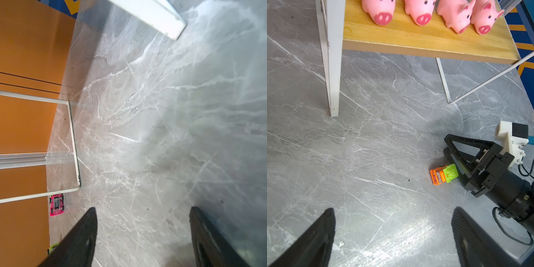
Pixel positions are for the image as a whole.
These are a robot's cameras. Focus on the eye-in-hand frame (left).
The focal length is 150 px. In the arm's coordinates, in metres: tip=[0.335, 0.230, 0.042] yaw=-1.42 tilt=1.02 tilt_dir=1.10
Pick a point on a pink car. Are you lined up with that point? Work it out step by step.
Pink car: pixel (57, 204)
Going straight down, the gripper lands at: (172, 202)
Error right in the image ~ -0.362 m
Error up in the image ~ -0.111 m
Image right, in the arm's axes = (cos(yaw), sin(yaw)) = (cos(-1.42), sin(-1.42)) = (0.150, -0.989)
Image up, in the arm's axes = (-sin(yaw), cos(yaw)) = (0.989, 0.150)
Move = error right * image right + error up * image up = -0.362 * (0.150, -0.989) + (-0.111) * (0.989, 0.150) = (-0.164, 0.341) m
Goal = tip + move = (0.335, 0.230) + (-0.164, 0.341) = (0.171, 0.571) m
Distance to move = sqrt((-0.164)**2 + 0.341**2) = 0.378 m
Lined up (within 0.02 m)? 0.378 >= 0.02, so no
